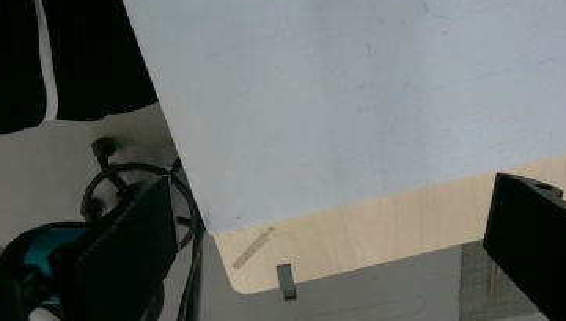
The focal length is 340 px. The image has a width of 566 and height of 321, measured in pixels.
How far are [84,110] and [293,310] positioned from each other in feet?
3.86

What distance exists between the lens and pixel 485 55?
390mm

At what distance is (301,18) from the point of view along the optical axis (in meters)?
0.36

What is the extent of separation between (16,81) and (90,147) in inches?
28.60

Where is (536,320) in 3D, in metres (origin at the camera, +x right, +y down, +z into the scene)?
(1.155, 0.726, 1.494)

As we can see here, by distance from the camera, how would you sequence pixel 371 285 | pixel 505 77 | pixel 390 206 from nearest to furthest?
1. pixel 505 77
2. pixel 390 206
3. pixel 371 285

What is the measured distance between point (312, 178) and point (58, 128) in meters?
1.00

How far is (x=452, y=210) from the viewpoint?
1.566ft

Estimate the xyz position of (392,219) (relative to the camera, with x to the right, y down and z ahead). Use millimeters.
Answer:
(155, 84, 478)

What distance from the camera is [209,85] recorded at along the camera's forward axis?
0.39m

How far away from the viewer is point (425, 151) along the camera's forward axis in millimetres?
426

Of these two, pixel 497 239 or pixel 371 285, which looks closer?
pixel 497 239

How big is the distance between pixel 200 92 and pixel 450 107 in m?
0.30

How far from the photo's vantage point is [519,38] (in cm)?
38.5

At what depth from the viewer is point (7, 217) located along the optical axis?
119.1cm

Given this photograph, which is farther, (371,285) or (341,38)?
(371,285)

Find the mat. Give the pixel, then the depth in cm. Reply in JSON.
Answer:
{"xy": [370, 88], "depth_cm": 39.6}

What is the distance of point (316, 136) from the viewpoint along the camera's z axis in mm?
412
